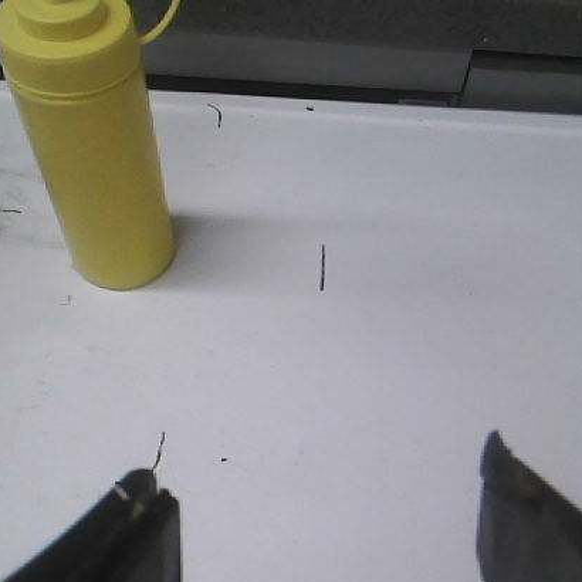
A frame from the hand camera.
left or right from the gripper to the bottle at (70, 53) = left
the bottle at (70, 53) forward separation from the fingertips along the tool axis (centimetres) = 22.0
